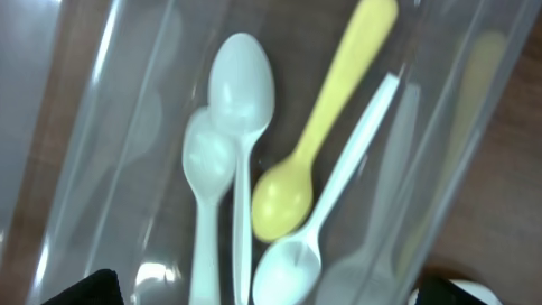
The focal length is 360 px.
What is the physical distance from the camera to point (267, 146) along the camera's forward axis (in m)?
0.227

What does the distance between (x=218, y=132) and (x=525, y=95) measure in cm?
18.4

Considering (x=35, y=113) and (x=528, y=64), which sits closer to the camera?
(x=528, y=64)

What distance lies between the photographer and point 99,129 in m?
0.233

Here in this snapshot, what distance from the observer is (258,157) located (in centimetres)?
22.8

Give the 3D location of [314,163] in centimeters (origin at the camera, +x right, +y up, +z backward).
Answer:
(2.7, -0.7, -22.7)

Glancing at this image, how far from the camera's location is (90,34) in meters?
0.226

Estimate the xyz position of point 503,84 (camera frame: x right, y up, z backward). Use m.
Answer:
(0.138, 0.040, -0.216)

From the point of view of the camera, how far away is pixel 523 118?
217mm

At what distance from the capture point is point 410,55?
21.7 cm

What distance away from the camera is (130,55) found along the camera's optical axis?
22.6cm

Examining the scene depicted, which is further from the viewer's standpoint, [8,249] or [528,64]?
[8,249]

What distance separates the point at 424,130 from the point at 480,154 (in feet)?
0.122

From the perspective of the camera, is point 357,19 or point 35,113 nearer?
point 357,19

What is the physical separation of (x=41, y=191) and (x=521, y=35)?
315 mm

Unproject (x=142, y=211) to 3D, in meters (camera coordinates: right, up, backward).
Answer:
(-0.084, -0.039, -0.237)

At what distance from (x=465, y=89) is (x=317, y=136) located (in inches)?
3.64

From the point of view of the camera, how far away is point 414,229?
0.228m

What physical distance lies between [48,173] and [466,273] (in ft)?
0.914

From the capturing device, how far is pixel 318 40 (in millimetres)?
219

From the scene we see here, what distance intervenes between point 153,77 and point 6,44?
3.92 inches
